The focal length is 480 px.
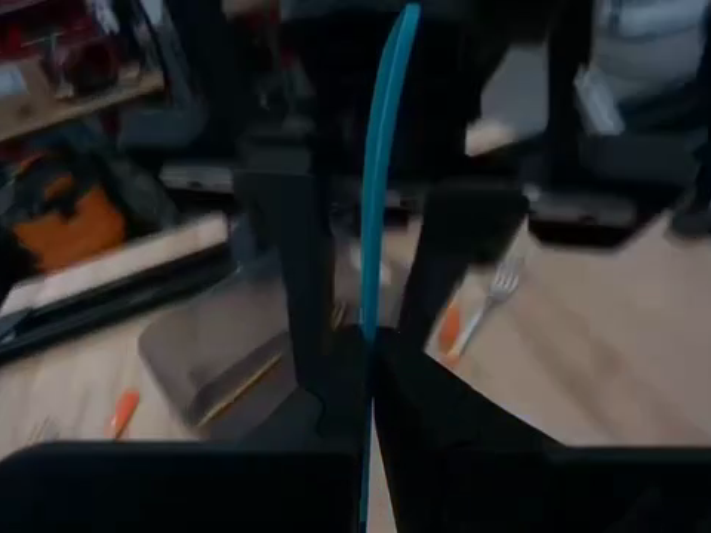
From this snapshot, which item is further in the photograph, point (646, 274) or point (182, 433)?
point (646, 274)

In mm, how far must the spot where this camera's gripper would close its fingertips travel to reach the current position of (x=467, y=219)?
60

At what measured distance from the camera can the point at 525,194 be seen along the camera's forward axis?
0.153m

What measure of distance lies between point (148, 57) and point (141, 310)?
6.586ft

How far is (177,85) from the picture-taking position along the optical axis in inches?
84.48

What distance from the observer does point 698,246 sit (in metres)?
0.440

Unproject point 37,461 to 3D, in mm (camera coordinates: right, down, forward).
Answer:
(-23, 14, 33)

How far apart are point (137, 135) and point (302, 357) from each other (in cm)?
9.5

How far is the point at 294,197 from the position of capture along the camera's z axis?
0.499 ft

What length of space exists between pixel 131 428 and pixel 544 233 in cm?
37.6

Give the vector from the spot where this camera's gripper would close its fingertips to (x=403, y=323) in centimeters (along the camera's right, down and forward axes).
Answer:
(1.0, -0.2, 3.9)

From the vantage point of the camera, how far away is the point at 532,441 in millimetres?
58

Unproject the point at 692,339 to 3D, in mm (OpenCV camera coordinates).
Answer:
(247, 54, 361)

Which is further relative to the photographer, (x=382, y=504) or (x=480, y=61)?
(x=382, y=504)

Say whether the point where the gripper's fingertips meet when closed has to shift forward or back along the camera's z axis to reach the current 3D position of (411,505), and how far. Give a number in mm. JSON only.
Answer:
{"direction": "back", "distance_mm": 35}

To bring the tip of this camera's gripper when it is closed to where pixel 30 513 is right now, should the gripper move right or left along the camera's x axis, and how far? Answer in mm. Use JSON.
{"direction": "left", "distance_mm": 29}

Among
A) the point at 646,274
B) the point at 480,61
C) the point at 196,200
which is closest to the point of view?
the point at 480,61

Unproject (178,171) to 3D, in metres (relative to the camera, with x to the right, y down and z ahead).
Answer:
(-0.066, -0.035, 0.175)

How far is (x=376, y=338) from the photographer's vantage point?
9.8 centimetres

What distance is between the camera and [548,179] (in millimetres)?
164

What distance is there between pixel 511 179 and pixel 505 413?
0.333 feet

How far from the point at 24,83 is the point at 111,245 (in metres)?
0.803

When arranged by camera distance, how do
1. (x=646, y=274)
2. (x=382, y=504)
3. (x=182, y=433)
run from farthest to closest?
(x=646, y=274) > (x=182, y=433) > (x=382, y=504)

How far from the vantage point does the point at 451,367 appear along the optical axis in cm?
38.6

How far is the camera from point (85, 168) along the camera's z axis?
2.374 metres

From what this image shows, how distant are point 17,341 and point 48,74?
2.146 metres

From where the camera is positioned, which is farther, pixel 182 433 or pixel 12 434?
pixel 12 434
